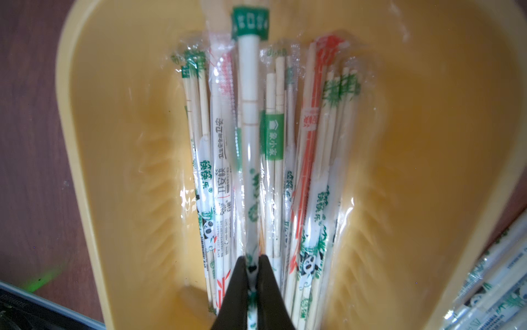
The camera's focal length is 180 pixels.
Query: Depth estimate for the shallow yellow plastic storage box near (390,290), please. (in inches) Leave out the unit.
Result: 4.0
Query: how much do i slide the jaws over and up or down so they're lined up on the shallow yellow plastic storage box
(in inches) Leave out the unit. Count right and down as positive.
Result: (2.9, 0.6)
